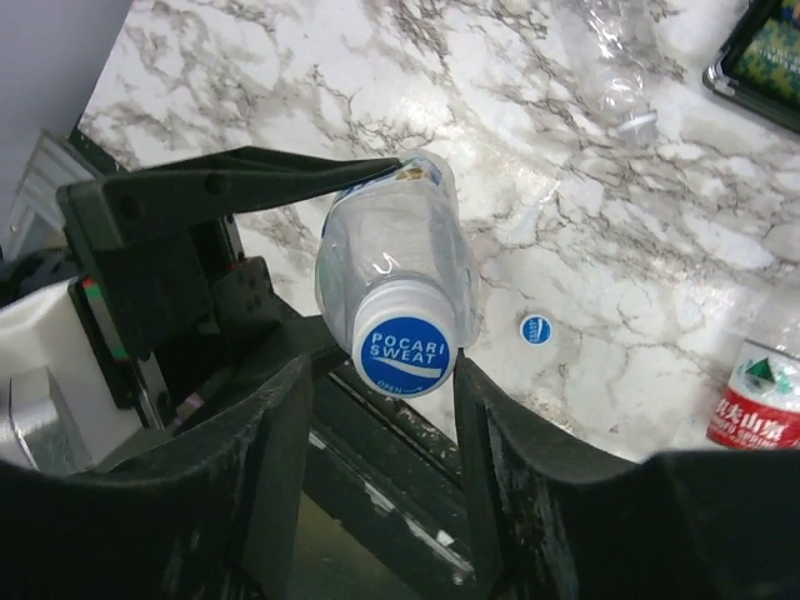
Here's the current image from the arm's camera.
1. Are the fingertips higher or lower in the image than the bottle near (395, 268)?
Lower
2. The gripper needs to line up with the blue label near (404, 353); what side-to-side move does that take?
Right: 0.6 centimeters
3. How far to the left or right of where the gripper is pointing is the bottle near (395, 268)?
Right: 0.4 centimeters
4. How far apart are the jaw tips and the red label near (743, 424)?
Roughly 34.4 centimeters
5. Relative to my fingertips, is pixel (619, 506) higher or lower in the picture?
Lower
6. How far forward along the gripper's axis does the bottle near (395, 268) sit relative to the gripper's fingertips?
Roughly 3.2 centimeters
